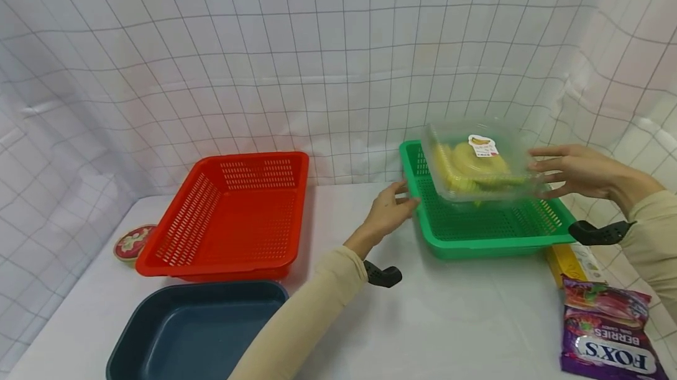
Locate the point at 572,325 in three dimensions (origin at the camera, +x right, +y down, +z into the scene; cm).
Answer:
(35.9, 22.9, 43.0)

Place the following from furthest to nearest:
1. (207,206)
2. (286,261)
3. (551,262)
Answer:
(207,206) → (551,262) → (286,261)

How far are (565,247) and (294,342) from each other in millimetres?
511

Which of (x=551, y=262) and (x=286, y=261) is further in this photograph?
(x=551, y=262)

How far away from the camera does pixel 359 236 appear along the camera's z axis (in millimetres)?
428

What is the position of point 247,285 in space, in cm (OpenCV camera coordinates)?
(-16.8, 19.6, 55.6)

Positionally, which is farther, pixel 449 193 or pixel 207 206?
pixel 207 206

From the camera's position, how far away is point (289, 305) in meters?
0.365

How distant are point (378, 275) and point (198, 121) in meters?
0.522

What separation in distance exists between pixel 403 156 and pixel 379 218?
0.283 meters

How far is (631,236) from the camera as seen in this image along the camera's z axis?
321 millimetres

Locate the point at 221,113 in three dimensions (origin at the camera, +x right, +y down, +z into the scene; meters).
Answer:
(-0.244, -0.179, 0.647)

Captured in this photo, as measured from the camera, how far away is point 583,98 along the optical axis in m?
0.480

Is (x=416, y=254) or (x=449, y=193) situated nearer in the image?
(x=449, y=193)

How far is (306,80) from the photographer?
1.933ft

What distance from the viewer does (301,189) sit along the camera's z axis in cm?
61.7

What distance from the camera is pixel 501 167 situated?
1.728 ft

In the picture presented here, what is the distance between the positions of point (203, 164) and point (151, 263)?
0.287 meters

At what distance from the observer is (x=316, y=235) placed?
0.648m

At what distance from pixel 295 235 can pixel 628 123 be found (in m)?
0.560

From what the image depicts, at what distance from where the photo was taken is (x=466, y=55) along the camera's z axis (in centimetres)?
57.0

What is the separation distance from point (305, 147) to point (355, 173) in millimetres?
143

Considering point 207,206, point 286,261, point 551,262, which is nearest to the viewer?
point 286,261
